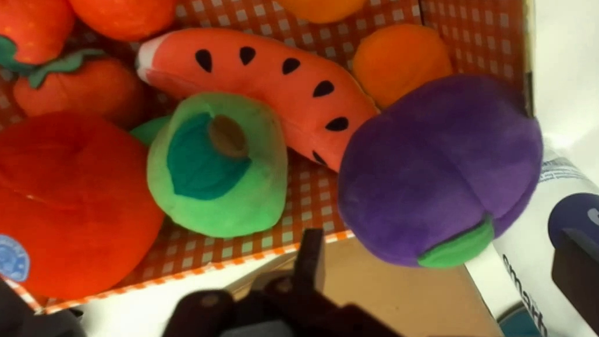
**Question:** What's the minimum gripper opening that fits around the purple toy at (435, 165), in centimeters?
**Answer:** 7.5 centimeters

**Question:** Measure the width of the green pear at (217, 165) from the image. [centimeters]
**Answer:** 5.9 centimeters

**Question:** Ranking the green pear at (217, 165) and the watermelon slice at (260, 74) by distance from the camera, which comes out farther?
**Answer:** the watermelon slice

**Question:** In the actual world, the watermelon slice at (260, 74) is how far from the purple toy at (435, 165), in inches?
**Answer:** 4.5 inches

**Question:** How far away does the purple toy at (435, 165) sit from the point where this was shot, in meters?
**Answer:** 0.144 meters

